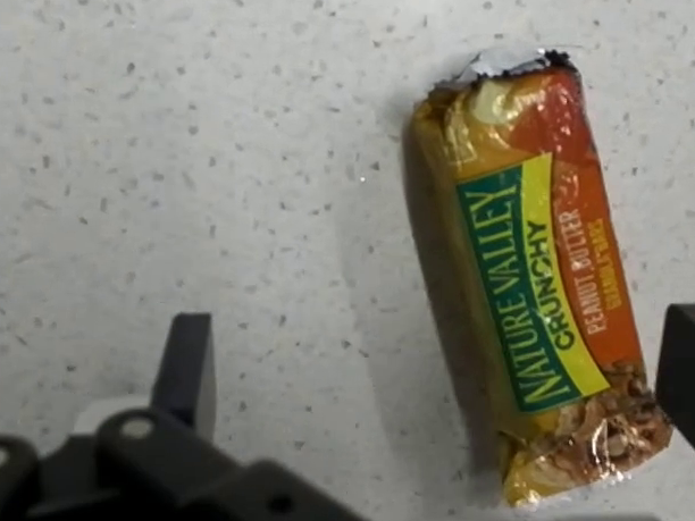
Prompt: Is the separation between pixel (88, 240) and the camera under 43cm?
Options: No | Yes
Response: Yes

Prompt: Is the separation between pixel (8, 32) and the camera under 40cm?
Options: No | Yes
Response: Yes

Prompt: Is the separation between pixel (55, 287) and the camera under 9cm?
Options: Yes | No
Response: No

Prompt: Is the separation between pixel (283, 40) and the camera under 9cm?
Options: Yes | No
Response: No

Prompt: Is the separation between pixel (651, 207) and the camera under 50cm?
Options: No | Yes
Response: Yes

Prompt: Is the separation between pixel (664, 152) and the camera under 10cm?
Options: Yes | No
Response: No

